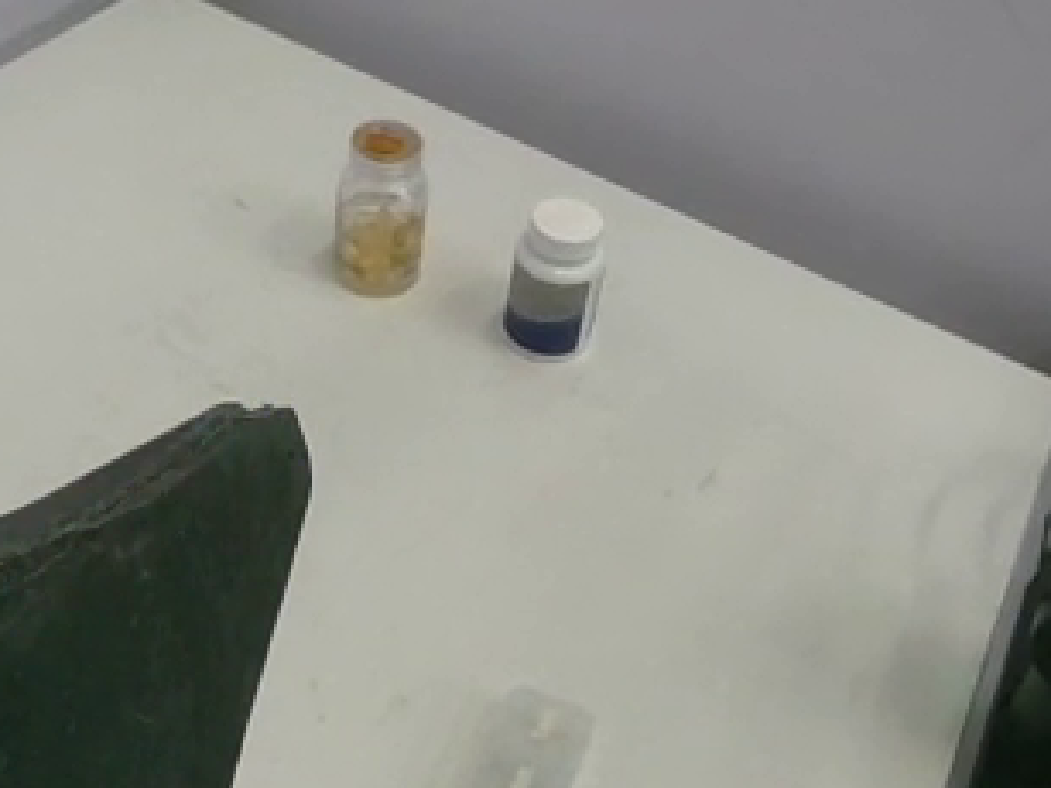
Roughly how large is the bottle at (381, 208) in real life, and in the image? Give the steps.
Actual size ≈ 10.2 cm
Endpoints: (381, 121), (381, 296)
Apparent size = 296 − 121 = 175 px
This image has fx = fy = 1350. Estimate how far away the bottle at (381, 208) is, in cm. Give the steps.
Depth = focal length × actual size / apparent size = 1350 × 10.2 / 175 = 78.7 cm
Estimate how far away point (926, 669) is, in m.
0.665
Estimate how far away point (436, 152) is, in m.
0.886
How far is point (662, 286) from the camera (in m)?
0.836
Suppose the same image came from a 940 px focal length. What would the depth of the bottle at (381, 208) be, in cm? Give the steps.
Depth = focal length × actual size / apparent size = 940 × 10.2 / 175 = 54.8 cm
